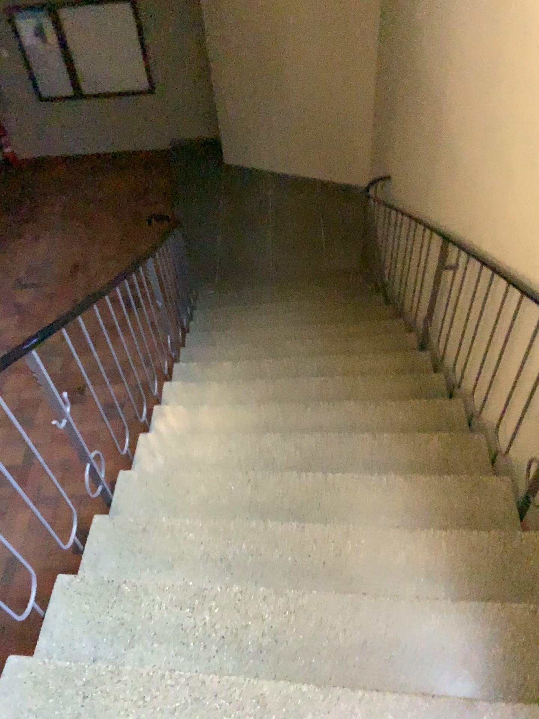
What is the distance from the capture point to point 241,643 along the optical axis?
1723 millimetres

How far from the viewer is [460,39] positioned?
3.00m

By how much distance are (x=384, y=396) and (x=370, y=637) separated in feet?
5.24

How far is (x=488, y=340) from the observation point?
2.78m

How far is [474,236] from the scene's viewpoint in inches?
118

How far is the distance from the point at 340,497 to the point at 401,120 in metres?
3.38

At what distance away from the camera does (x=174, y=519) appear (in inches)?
89.4

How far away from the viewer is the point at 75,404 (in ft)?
7.05

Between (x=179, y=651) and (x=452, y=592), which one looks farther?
(x=452, y=592)

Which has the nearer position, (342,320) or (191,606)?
(191,606)

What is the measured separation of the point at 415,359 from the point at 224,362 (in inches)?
46.9

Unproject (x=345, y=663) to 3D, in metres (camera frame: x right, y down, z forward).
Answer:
(0.21, 0.86, 1.66)

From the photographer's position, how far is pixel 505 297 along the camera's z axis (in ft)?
8.34

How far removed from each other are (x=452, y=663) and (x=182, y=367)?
2503mm

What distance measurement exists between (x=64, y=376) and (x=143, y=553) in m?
0.68

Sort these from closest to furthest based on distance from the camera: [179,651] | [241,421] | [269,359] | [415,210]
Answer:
[179,651] → [241,421] → [269,359] → [415,210]

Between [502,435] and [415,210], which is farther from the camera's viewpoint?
[415,210]

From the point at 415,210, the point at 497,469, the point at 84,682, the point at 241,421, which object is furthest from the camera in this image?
the point at 415,210

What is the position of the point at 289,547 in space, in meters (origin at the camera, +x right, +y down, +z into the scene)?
(0.07, 0.68, 2.08)

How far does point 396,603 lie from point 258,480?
85cm

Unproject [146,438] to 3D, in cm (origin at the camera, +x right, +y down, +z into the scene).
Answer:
(-59, 42, 289)

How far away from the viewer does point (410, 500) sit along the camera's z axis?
232 cm

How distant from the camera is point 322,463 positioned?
8.52 feet
